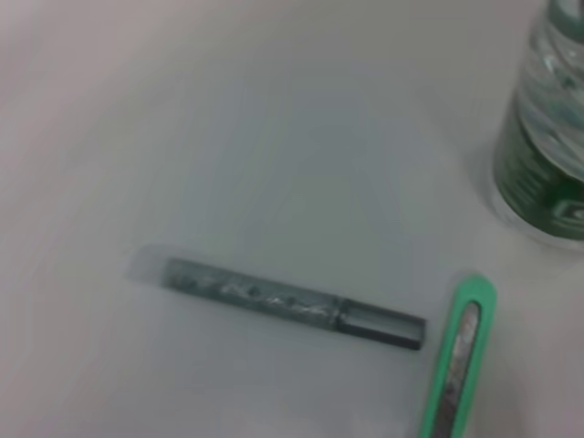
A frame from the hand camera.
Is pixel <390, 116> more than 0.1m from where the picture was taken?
yes
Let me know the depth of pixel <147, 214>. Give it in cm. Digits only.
25.9
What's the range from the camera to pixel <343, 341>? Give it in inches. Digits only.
8.8
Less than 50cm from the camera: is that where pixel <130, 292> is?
yes
